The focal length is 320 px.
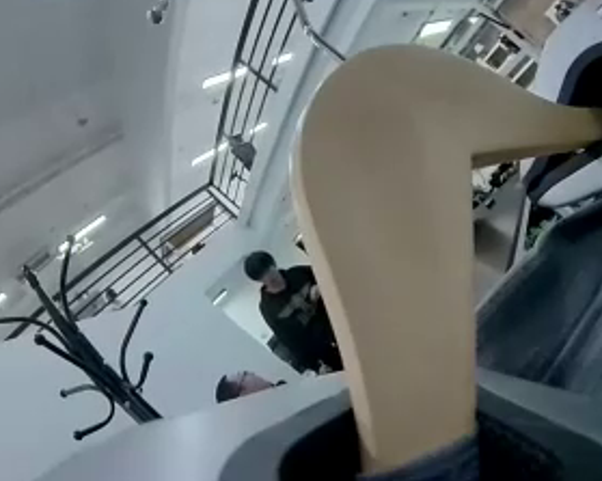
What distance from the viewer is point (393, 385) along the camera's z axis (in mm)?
75

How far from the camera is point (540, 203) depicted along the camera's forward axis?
5.29 inches

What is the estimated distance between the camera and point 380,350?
0.08 meters

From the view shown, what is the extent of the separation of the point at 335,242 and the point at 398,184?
0.03 m

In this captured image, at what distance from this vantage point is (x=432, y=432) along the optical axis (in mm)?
75

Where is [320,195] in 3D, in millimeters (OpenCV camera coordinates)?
(5, -12, 89)

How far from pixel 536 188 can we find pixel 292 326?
2.24 meters

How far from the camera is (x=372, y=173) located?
92 millimetres

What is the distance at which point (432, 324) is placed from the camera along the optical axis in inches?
3.08

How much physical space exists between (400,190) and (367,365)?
49 millimetres

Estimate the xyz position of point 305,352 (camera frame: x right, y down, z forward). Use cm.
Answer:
(0.8, 76.2, 221.4)

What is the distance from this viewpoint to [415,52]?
0.10 m

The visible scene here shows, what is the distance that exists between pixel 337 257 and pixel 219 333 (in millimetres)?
3369

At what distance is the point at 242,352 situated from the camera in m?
3.16

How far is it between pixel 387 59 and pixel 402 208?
0.05 meters

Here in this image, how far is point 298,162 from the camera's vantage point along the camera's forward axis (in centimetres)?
9.1

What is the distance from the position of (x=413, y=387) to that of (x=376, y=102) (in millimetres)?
84

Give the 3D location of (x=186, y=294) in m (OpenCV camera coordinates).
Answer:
(-1.177, 0.551, 3.437)
